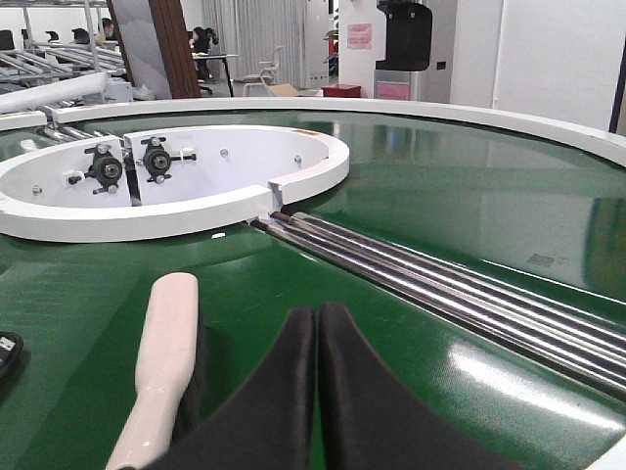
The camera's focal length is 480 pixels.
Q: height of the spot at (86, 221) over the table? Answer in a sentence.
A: Its height is 0.033 metres.
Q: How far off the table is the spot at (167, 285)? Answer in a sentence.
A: Its height is 0.058 metres.
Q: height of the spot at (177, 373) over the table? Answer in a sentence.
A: It's 0.060 metres up.
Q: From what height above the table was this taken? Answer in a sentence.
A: The camera is at 0.251 metres.
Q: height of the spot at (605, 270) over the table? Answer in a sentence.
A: Its height is 0.000 metres.
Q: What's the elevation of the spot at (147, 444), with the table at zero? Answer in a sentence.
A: Its height is 0.077 metres.
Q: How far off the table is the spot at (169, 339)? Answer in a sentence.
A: Its height is 0.058 metres.
